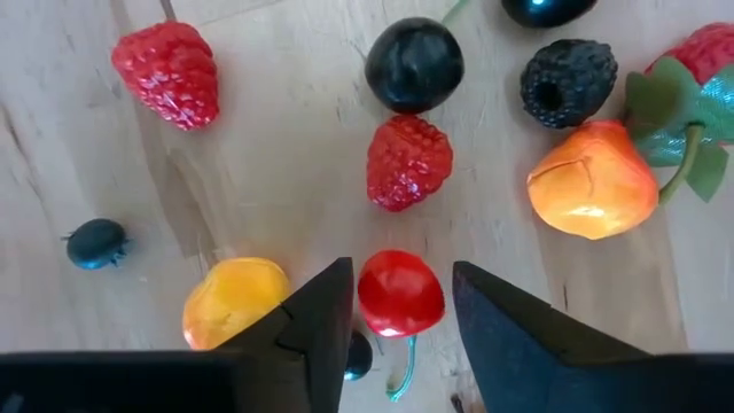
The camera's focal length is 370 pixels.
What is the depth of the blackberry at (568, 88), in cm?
9.8
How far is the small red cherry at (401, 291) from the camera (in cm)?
9.9
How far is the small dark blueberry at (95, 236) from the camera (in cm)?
10.4
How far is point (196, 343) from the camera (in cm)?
9.2
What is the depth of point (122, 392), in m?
0.04
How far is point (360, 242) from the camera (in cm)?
11.6
